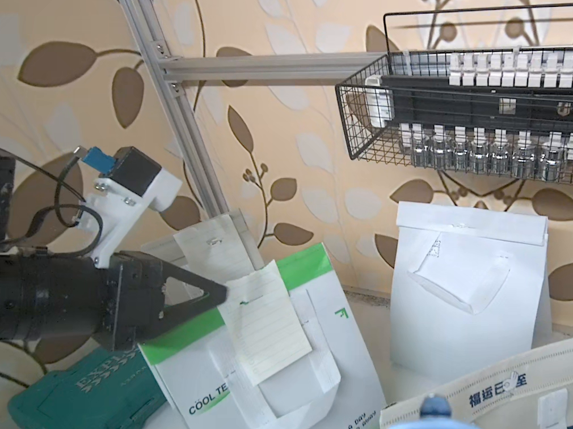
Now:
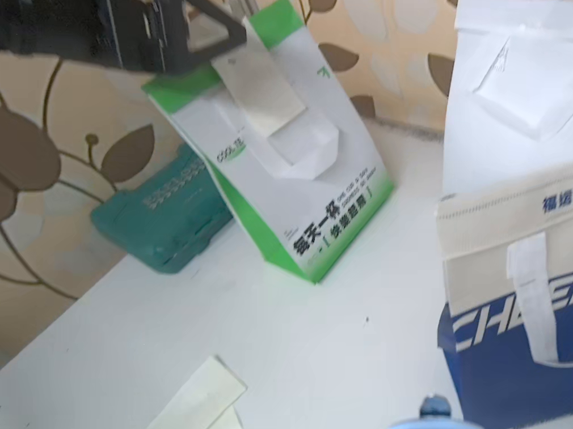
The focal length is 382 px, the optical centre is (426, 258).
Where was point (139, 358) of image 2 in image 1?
out of view
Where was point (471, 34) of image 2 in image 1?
[409, 229]
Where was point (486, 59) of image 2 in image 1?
[423, 248]
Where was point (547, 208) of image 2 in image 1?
[474, 403]
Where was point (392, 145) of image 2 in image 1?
hidden
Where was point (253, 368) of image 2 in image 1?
out of view
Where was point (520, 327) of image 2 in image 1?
out of view
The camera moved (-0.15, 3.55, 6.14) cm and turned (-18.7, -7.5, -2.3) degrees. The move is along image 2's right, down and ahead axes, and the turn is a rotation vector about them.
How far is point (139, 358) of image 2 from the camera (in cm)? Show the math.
Same point in image 1: out of view, so can't triangulate
Depth by eye ≈ 50.9 cm
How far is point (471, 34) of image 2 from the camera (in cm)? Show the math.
Same point in image 1: (409, 229)
Lens distortion: small, but non-square pixels can throw off triangulation
Depth by eye ≈ 46.3 cm
